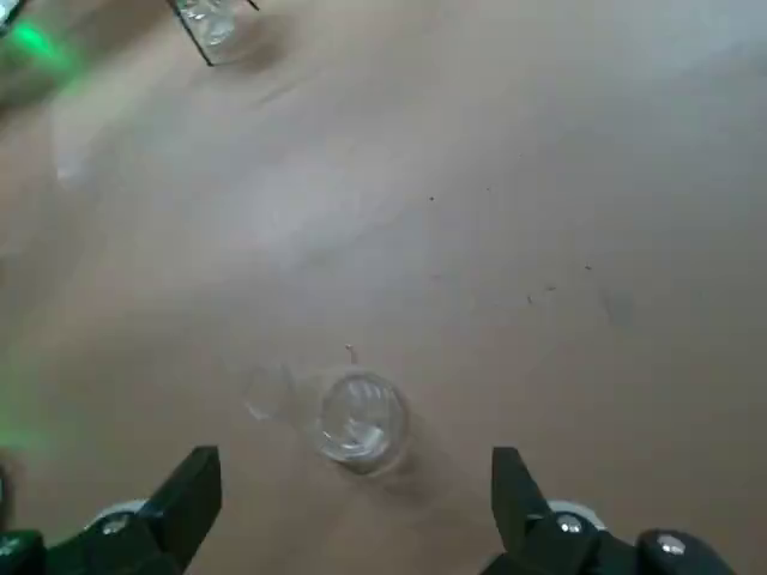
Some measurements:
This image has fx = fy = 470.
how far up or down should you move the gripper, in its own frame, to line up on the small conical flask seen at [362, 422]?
8.8 centimetres down
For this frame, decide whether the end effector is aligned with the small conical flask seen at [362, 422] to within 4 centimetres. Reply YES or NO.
NO
